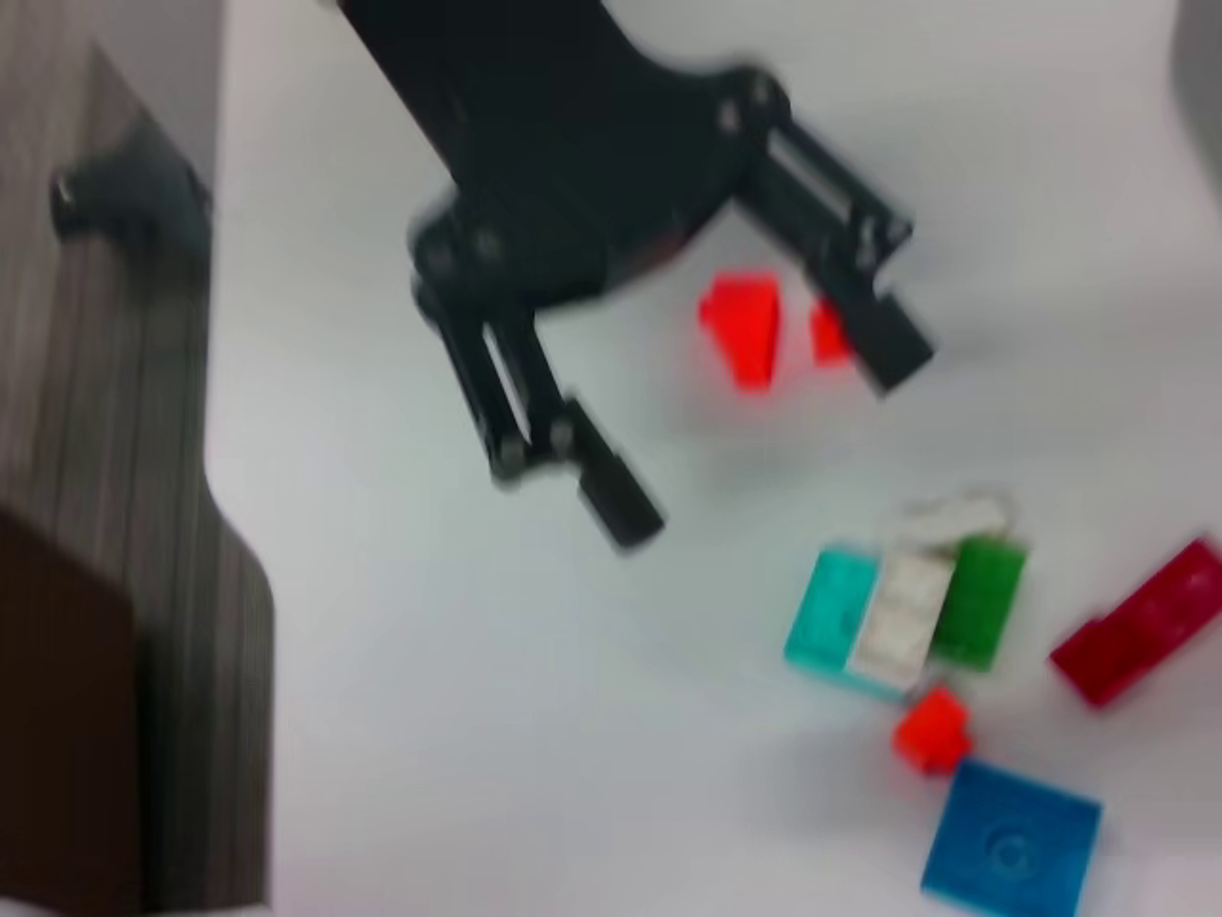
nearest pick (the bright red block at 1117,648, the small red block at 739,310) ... bright red block
